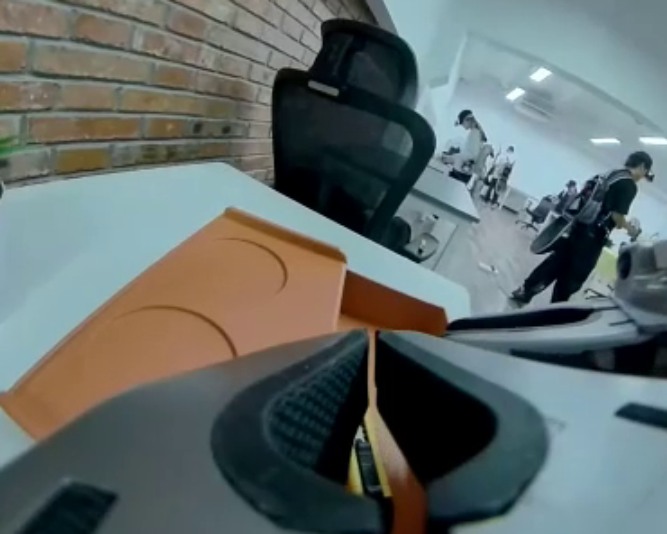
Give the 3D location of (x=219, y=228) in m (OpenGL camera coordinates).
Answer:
(-0.110, 0.034, -0.254)

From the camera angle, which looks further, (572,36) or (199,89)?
(572,36)

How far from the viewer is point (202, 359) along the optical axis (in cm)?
15.4

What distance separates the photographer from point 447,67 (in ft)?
6.236

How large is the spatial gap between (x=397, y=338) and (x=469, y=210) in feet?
4.125

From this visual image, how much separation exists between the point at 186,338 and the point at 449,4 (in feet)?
9.380

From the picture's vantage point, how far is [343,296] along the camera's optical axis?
12.28 inches

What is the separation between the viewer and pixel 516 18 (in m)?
1.446

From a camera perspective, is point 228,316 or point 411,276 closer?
point 228,316

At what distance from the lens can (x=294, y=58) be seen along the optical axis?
2.476ft

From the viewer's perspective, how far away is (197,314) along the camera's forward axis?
176 millimetres

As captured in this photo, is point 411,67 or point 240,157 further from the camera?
point 240,157

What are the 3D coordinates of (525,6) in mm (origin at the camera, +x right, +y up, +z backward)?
(1726, 2279, -1350)

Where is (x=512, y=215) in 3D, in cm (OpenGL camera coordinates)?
(301.7, 74.8, -395.4)

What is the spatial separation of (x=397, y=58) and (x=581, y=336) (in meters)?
0.596

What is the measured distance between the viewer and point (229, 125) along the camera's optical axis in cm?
71.2

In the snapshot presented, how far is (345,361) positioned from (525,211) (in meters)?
4.946

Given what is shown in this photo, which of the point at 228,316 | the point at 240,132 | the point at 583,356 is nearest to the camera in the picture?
the point at 583,356

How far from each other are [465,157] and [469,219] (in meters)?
2.364

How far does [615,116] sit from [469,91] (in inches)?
93.32

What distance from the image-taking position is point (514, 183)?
3.674 metres

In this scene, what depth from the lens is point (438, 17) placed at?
4.729 feet

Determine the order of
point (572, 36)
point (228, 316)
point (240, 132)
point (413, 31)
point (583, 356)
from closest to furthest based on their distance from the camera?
point (583, 356)
point (228, 316)
point (240, 132)
point (413, 31)
point (572, 36)
